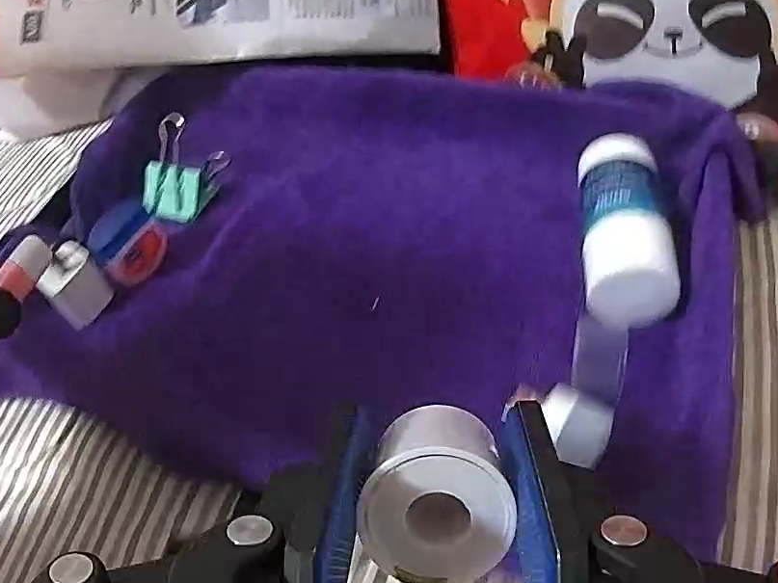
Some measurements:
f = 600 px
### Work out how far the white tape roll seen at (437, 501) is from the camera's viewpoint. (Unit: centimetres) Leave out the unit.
9.9

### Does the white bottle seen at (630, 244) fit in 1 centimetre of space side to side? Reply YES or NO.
NO

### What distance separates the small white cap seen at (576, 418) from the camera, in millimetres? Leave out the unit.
179

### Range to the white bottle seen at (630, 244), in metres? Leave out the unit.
0.208

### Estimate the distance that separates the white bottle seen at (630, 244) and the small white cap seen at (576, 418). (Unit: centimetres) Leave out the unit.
6.8

